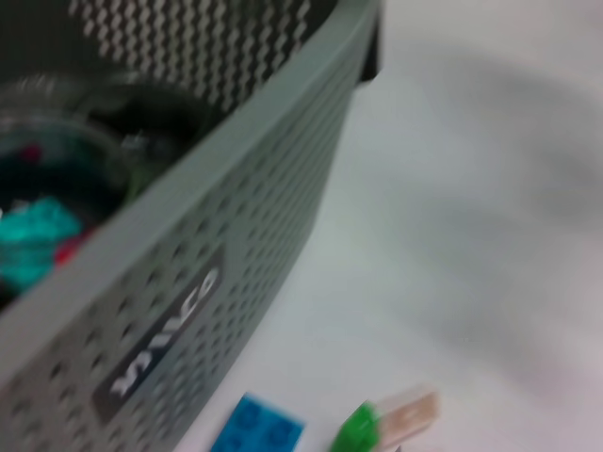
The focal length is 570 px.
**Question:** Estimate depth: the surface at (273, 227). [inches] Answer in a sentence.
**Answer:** Along the camera's viewing axis, the surface at (273, 227) is 9 in out.

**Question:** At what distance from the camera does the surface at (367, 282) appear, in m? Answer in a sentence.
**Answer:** In camera coordinates, the surface at (367, 282) has a depth of 0.32 m.

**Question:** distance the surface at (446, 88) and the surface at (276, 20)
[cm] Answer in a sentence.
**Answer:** A straight line from the surface at (446, 88) to the surface at (276, 20) would be 21 cm long.

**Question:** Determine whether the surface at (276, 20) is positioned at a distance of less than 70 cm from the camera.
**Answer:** Yes

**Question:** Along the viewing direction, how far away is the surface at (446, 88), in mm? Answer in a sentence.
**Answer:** The depth of the surface at (446, 88) is 462 mm.

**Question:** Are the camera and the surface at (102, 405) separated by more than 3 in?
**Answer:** Yes

